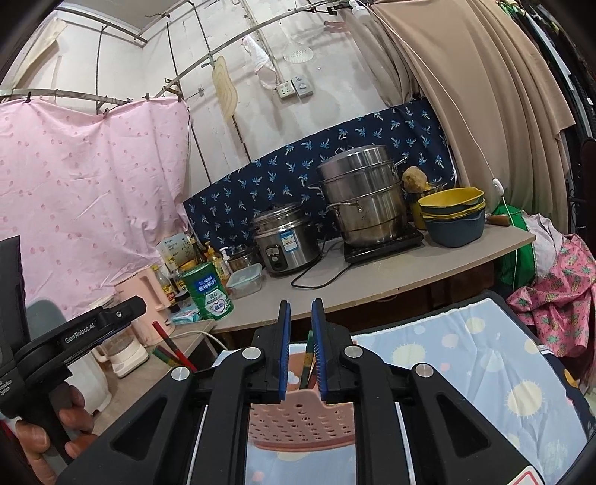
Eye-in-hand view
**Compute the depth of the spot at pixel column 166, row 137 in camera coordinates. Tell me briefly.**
The depth of the spot at pixel column 166, row 137 is 40.8 inches.

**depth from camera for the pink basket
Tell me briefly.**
The depth of the pink basket is 8.5 inches.

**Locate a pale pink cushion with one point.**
I don't see a pale pink cushion.

